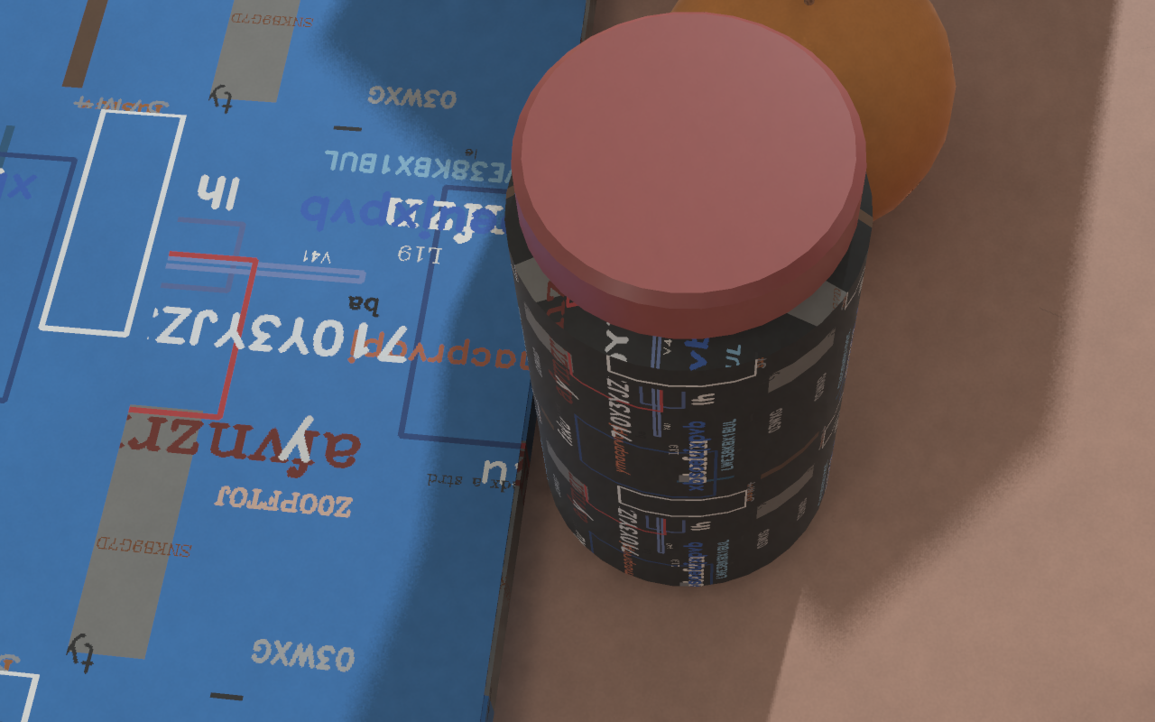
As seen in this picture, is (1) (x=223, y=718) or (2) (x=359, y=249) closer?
(1) (x=223, y=718)

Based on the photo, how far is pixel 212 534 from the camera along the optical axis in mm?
428

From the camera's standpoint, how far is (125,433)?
1.447ft

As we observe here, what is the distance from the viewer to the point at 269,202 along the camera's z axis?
1.541ft

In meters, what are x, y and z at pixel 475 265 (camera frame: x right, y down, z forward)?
(-0.026, -0.024, 0.458)

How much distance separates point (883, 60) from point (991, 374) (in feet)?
0.283

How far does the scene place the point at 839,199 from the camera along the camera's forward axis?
31.6 centimetres

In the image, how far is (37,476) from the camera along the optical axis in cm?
43.7

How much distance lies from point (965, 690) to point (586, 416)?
0.123 m

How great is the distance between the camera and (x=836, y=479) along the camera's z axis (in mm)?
441

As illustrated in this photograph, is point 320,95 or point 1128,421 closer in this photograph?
point 1128,421

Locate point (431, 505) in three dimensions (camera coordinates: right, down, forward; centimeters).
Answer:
(-3.4, 3.4, 42.8)

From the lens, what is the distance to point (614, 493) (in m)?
0.385

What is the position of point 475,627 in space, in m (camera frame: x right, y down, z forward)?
(-0.023, 0.061, 0.414)

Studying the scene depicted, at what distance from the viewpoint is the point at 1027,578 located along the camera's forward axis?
42.7 cm

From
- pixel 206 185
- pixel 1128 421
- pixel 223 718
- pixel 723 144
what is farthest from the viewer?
pixel 206 185

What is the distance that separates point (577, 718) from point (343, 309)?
0.387 feet

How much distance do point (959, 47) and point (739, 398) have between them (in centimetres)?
20.0

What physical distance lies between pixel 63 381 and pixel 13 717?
0.085 m

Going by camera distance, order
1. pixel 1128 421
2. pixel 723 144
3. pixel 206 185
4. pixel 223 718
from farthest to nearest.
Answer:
1. pixel 206 185
2. pixel 1128 421
3. pixel 223 718
4. pixel 723 144

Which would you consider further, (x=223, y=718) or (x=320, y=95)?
(x=320, y=95)

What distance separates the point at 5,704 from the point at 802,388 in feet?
0.651

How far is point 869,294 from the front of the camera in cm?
46.4
